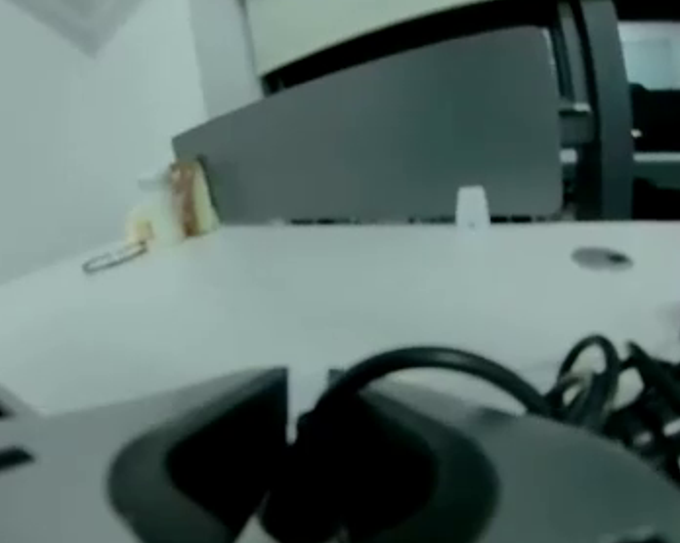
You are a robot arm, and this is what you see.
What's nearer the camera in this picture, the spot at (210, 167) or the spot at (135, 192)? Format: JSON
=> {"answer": "spot at (210, 167)"}
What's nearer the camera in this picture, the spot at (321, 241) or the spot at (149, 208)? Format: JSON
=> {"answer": "spot at (321, 241)"}
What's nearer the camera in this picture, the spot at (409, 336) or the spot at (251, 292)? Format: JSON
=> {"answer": "spot at (409, 336)"}
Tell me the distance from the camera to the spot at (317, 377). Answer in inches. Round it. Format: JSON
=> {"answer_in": 8}
